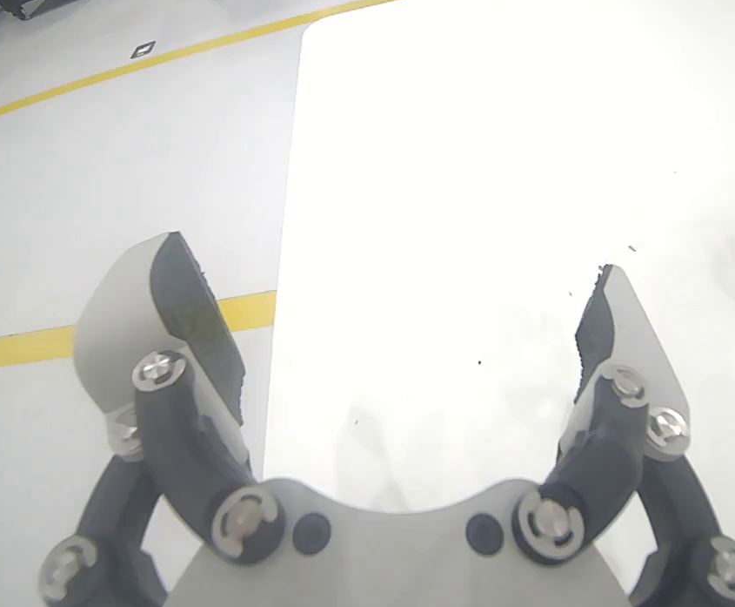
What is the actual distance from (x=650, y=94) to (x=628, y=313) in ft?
0.89

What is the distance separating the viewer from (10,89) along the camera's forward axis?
2142 millimetres

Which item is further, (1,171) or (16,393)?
(1,171)

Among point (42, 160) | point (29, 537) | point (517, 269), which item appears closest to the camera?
point (517, 269)

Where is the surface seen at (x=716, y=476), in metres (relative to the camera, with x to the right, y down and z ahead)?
(0.157, 0.080, 0.178)

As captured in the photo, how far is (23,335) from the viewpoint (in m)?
1.29

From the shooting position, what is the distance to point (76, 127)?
176.1 centimetres

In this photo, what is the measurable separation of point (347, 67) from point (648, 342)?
0.38 m

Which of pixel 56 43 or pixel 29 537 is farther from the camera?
pixel 56 43

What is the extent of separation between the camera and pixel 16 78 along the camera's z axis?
218.4 cm

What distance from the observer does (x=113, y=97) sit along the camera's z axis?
71.18 inches

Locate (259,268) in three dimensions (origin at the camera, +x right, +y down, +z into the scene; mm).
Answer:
(-290, -95, 1144)

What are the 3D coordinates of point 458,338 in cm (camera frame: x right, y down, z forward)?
(5.2, 2.0, 23.8)

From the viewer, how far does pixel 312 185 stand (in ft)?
1.05

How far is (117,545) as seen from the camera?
79 mm

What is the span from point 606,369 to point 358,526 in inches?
2.27

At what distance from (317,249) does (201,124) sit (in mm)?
1519

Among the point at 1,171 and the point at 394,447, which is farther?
the point at 1,171

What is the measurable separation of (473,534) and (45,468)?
4.353ft

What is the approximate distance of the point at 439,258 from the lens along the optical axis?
0.862 feet

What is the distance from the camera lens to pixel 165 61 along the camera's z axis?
1.84m

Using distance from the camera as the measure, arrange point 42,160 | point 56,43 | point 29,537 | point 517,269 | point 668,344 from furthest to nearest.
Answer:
point 56,43 > point 42,160 > point 29,537 > point 517,269 > point 668,344

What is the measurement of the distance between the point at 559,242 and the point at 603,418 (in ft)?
0.63
